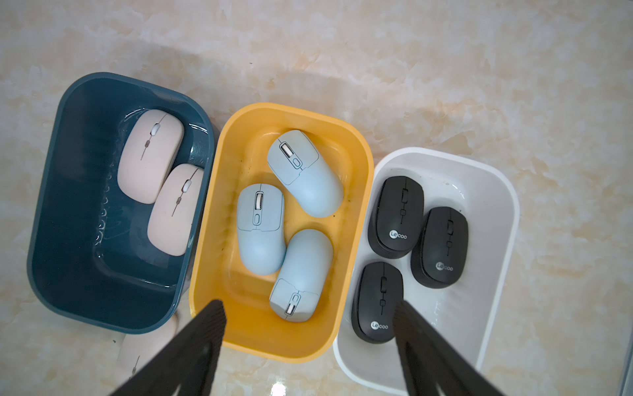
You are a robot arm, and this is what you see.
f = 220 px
Is the light blue mouse @ (260, 201)'s width under 1.1 inches? Return a boolean. false
Depth to the light blue mouse @ (260, 201), please. Roughly is fine. approximately 10 inches
